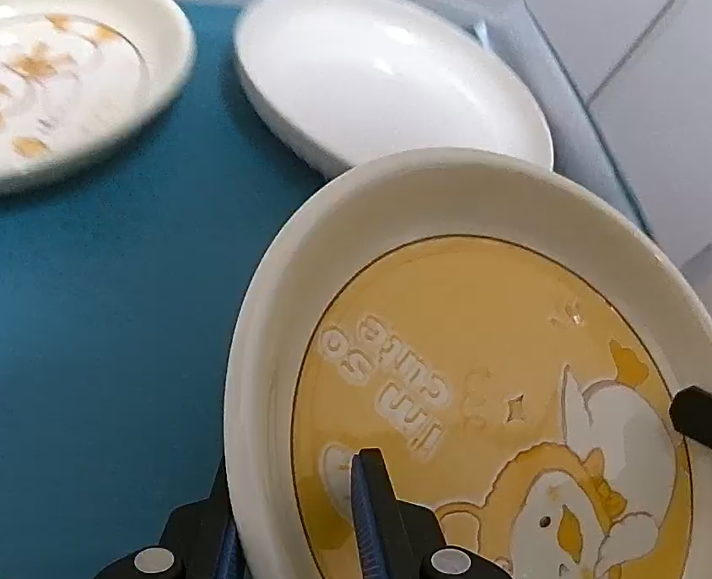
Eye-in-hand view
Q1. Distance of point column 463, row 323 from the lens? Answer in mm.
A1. 164

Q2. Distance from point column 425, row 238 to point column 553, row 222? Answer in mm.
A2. 51

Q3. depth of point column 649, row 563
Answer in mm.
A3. 141

